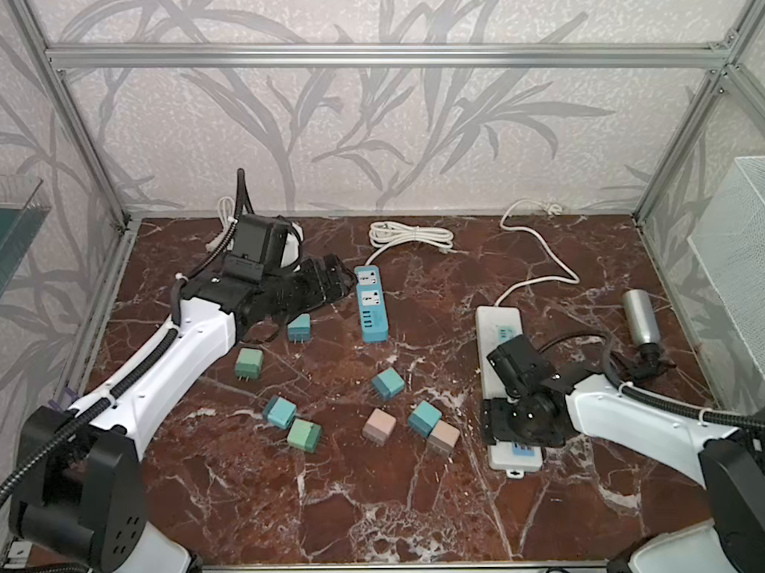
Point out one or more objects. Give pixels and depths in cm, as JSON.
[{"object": "teal plug adapter", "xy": [389, 382], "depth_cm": 95.9}, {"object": "teal plug adapter", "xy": [426, 416], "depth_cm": 91.8}, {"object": "teal plug adapter", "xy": [281, 411], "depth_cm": 92.5}]
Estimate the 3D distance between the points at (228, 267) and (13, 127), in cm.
54.5
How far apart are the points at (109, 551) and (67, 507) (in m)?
0.051
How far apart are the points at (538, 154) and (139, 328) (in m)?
0.893
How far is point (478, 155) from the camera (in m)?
1.180
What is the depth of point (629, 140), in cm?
114.8
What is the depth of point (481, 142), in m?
1.151
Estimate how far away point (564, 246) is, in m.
1.194
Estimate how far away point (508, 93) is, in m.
1.067
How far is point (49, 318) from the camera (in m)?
1.025
